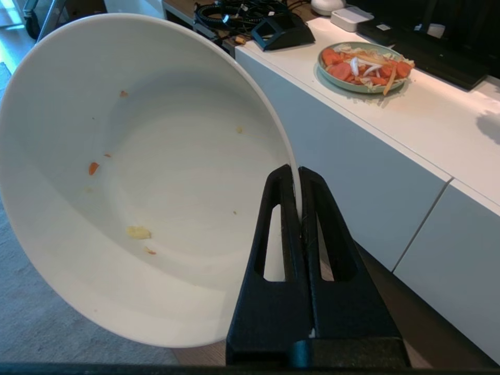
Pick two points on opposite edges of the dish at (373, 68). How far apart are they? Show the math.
True size ~ 18.9 cm
Edge pixels: (318, 61), (409, 74)
Size in the image = sqrt((409 - 318)**2 + (74 - 61)**2) = 92 px
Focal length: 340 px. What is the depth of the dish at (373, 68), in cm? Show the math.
Depth = focal length * true size / size in the image = 340 * 18.9 / 92 = 69.8 cm
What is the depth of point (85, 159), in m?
0.166
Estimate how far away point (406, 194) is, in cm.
60.6
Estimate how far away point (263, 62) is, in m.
0.765
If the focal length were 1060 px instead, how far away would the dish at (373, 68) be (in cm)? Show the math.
Depth = focal length * true size / size in the image = 1060 * 18.9 / 92 = 217.8 cm
